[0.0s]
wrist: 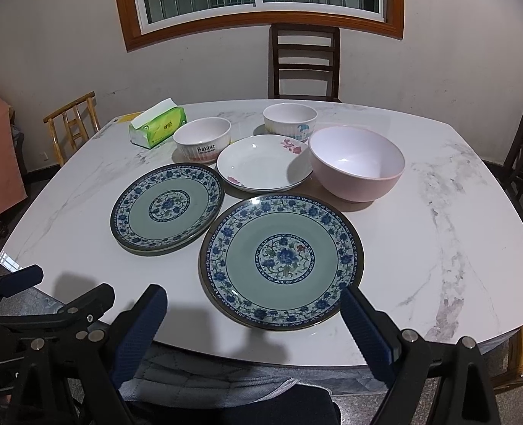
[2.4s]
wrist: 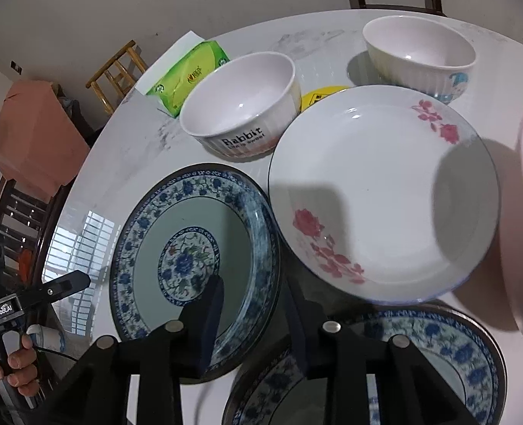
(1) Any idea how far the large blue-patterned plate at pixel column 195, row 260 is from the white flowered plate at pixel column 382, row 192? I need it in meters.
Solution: approx. 0.164 m
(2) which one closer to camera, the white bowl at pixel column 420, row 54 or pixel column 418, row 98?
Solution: pixel column 418, row 98
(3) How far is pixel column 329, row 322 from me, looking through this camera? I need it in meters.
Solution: approx. 0.079 m
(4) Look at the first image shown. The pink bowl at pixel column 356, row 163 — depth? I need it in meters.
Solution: approx. 0.389 m
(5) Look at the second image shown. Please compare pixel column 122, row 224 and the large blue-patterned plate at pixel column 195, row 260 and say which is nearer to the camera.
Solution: the large blue-patterned plate at pixel column 195, row 260
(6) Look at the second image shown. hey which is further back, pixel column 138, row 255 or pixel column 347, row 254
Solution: pixel column 138, row 255
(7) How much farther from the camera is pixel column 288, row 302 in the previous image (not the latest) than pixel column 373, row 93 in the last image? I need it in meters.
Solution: 0.077 m
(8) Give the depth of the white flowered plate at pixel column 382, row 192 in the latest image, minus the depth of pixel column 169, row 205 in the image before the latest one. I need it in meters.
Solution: -0.203 m
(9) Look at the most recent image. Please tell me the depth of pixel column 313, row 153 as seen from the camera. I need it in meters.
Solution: approx. 0.183 m
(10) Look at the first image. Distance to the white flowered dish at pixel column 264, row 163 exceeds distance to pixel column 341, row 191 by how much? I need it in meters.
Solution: approx. 0.130 m
